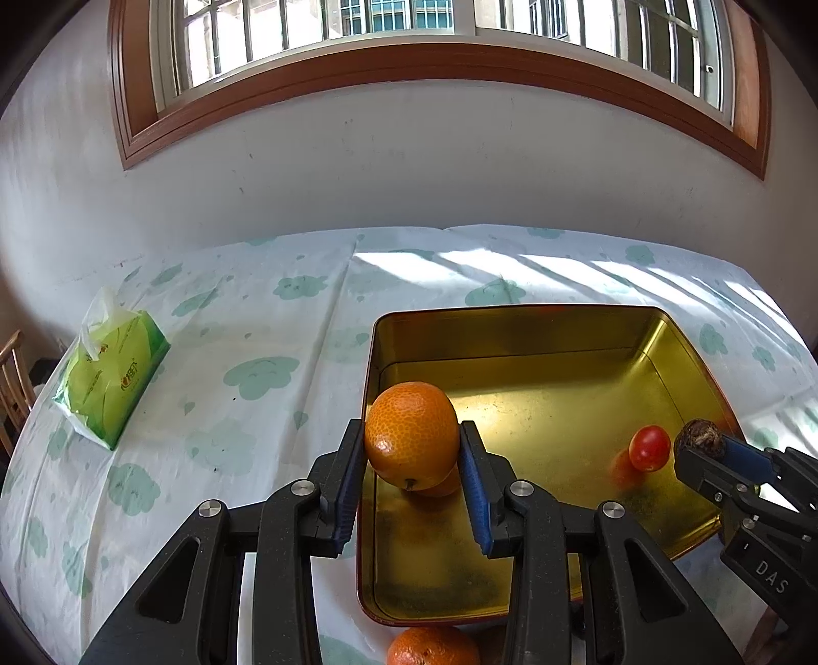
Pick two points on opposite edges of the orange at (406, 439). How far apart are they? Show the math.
True size ≈ 3.2 cm
Endpoints: (364, 440), (459, 439)
Size in pixels = √((459 - 364)² + (440 - 439)²) = 95 px
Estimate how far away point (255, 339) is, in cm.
26.6
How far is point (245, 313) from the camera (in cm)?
29.9
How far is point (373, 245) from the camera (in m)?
0.378
